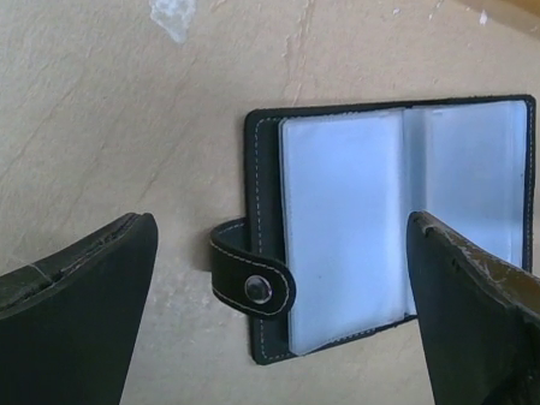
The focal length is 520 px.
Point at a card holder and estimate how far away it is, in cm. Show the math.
Pixel: (356, 165)
Endpoints: (368, 105), (381, 329)
Size in the image = sqrt((381 - 368)^2 + (329 - 105)^2) = 224 px
True size ≈ 10.0 cm
Distance from the camera = focal length * true size / size in the image = 520 * 10.0 / 224 = 23.2 cm
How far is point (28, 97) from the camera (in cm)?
16.4
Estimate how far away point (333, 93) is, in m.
0.22
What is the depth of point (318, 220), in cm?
20.8
